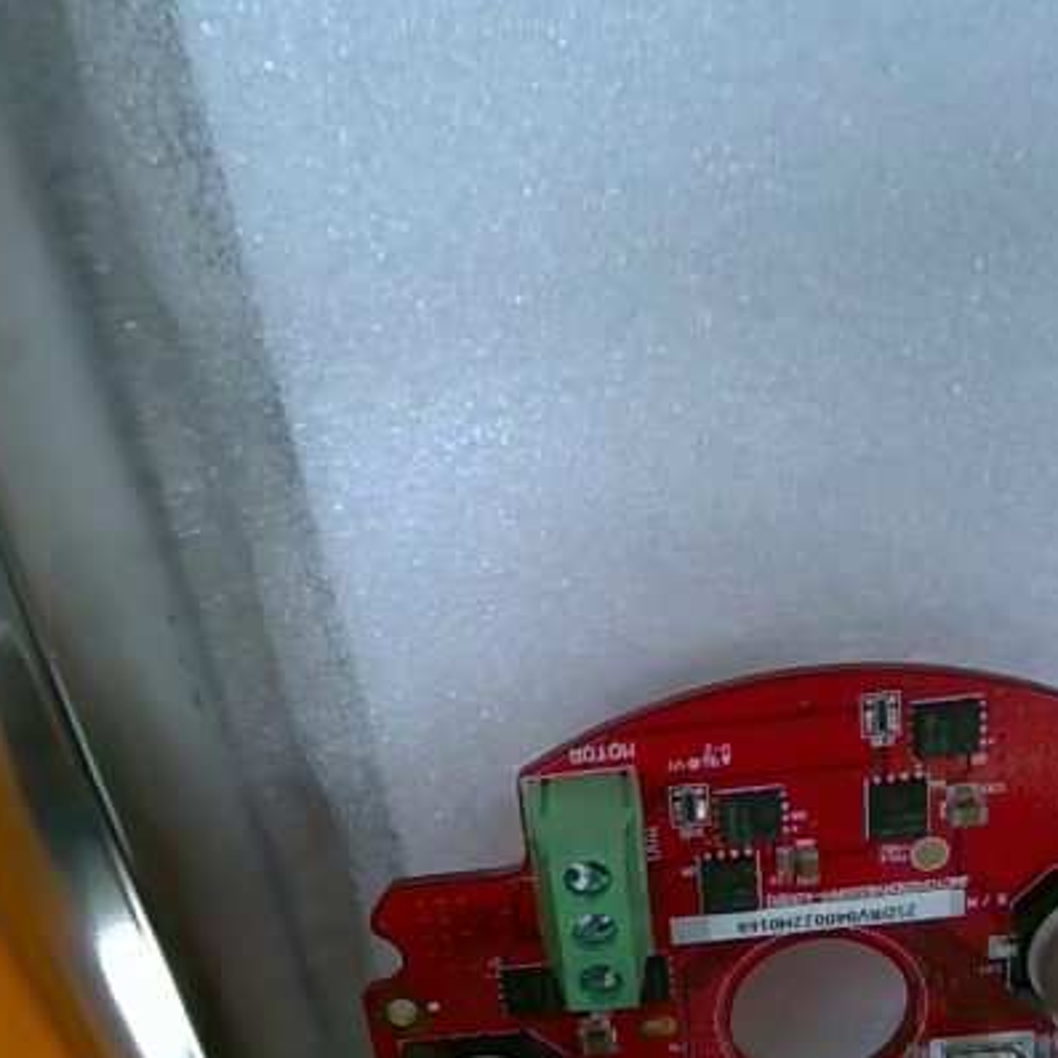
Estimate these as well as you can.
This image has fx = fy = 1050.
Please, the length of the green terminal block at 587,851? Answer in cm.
About 2.4 cm.
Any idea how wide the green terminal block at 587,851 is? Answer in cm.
About 1.1 cm.
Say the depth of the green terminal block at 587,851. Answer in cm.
About 10.9 cm.
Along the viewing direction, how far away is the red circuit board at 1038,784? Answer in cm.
About 10.6 cm.
